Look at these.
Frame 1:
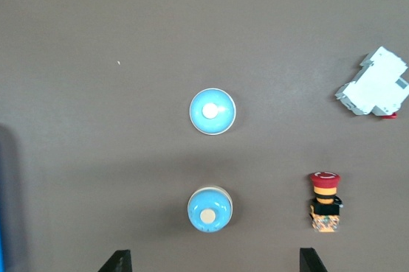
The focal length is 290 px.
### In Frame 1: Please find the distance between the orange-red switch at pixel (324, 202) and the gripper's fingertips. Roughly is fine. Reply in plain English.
Straight-line range from the fingertips to the orange-red switch at pixel (324, 202): 25 cm.

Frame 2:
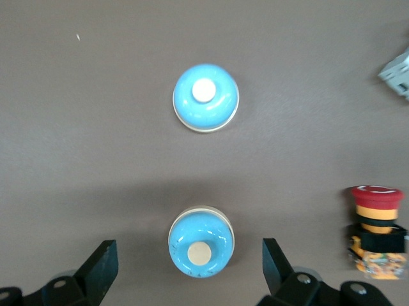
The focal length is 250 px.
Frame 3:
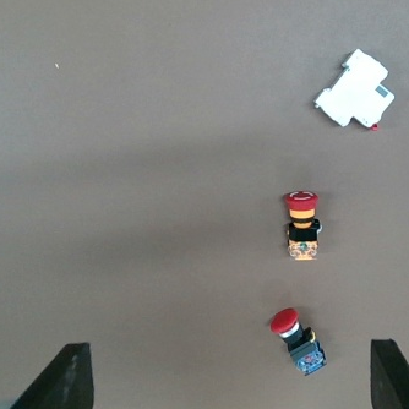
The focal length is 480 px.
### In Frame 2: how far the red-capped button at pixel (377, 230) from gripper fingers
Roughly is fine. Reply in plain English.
The distance from the fingertips to the red-capped button at pixel (377, 230) is 17 cm.

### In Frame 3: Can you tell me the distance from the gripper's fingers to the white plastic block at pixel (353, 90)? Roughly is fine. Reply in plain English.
The straight-line distance between the gripper tips and the white plastic block at pixel (353, 90) is 40 cm.

